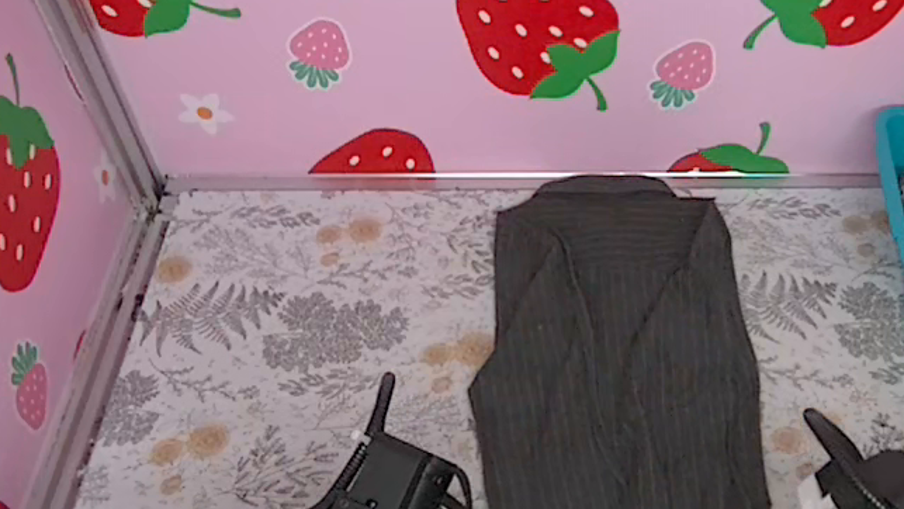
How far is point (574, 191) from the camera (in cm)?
119.5
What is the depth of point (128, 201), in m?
1.24
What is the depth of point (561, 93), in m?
1.18
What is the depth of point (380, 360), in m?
1.07
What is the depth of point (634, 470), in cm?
97.4
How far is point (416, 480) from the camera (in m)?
0.70
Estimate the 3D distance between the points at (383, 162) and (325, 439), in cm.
38.9
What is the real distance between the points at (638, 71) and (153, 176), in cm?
59.9
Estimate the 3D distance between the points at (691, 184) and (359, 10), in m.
0.43
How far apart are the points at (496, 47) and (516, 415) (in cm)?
40.8
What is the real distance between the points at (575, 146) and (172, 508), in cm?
59.5
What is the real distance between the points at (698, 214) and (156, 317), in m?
0.61
